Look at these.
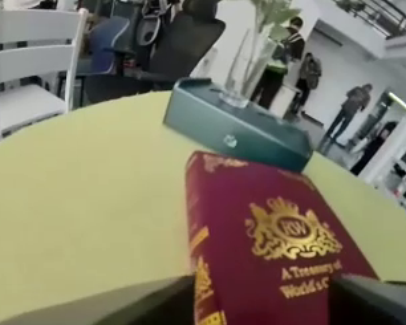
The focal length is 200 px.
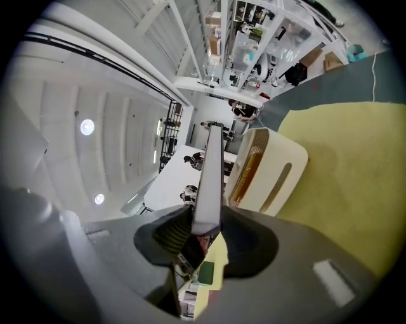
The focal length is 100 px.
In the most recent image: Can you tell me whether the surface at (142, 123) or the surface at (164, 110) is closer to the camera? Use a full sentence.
Of the surface at (164, 110) and the surface at (142, 123), the one nearer the lens is the surface at (142, 123).
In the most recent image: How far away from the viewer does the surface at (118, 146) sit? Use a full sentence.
The camera sees the surface at (118, 146) at a depth of 4.35 metres.
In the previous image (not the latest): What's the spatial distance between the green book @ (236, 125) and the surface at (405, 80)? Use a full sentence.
The distance from the green book @ (236, 125) to the surface at (405, 80) is 6.34 metres.
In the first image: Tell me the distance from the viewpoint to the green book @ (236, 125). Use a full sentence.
Looking through the camera, the green book @ (236, 125) is about 0.30 metres away.
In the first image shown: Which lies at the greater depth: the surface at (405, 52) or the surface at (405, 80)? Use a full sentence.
Between the surface at (405, 52) and the surface at (405, 80), the one lying at greater depth is the surface at (405, 80).
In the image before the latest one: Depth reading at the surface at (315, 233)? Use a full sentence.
The surface at (315, 233) has a depth from the camera of 0.17 metres.
